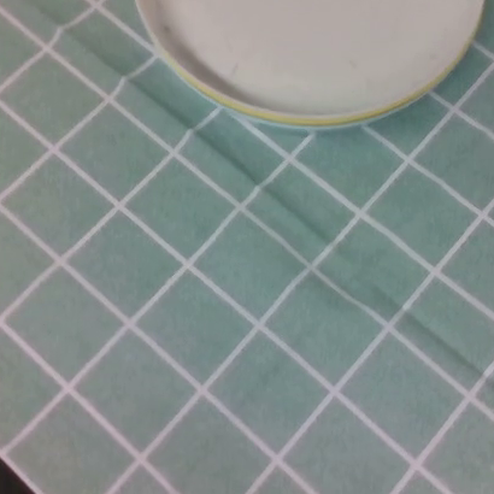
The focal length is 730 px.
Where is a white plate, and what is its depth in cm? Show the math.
Position in the image: (311, 6)
Opposite edges: (142, 21), (480, 21)
Apparent span = 480 − 142 = 338 px
Actual span ≈ 18.7 cm
Depth = focal length × actual span / apparent span = 730 × 18.7 / 338 = 40.4 cm
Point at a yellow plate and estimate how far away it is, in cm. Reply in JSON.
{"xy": [317, 116], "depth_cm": 37.9}
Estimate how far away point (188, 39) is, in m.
0.413
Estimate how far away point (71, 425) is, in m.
0.341
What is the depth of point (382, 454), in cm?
33.8
